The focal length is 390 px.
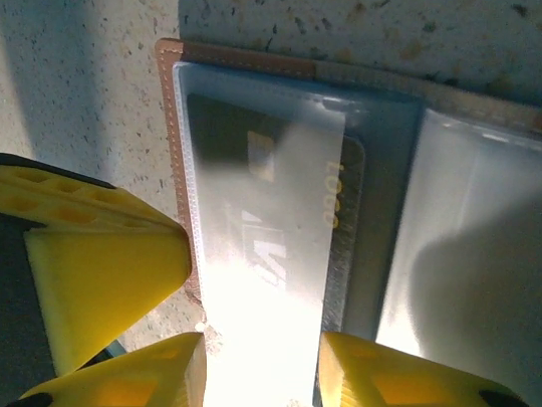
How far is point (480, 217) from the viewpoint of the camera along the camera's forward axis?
0.069 metres

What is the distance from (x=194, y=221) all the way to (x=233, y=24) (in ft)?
0.210

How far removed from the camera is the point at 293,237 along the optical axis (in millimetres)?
98

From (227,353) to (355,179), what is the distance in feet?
0.428

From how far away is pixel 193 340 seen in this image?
83mm

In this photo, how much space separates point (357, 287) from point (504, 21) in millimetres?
59

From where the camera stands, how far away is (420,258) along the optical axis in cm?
8.1

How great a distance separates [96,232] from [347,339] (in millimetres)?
60

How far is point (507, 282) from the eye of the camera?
0.070 m

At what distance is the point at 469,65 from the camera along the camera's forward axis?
0.067m

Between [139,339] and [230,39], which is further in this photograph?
[139,339]

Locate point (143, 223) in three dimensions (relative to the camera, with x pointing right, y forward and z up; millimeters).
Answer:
(-33, 100, -5)

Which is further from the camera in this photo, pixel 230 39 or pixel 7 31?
pixel 7 31

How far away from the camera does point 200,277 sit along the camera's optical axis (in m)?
0.149

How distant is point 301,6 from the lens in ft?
0.277

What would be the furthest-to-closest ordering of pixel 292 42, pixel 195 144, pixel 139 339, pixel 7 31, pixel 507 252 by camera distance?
pixel 139 339 > pixel 7 31 > pixel 195 144 > pixel 292 42 > pixel 507 252

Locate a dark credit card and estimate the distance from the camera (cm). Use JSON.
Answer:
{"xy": [270, 202], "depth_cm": 9.8}

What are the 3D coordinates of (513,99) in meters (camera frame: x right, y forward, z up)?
(0.039, 0.064, 0.017)
